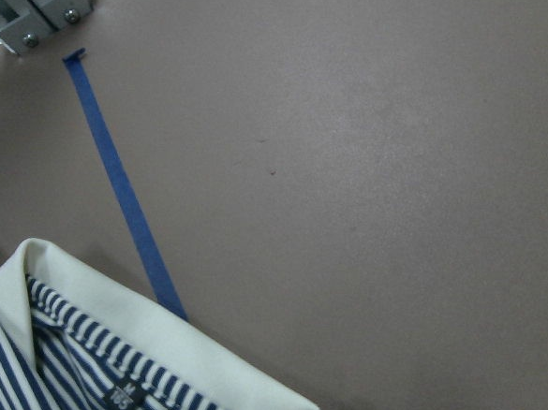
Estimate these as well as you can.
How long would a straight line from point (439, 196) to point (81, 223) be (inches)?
They're about 7.3 in apart.
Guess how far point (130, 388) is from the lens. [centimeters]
Roughly 18.2 cm from the viewpoint.
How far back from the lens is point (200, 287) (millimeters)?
Roughly 205 mm from the viewpoint.
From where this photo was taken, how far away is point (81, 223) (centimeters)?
About 23.6 cm from the camera.
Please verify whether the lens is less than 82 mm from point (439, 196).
nope
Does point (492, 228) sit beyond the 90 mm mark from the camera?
yep
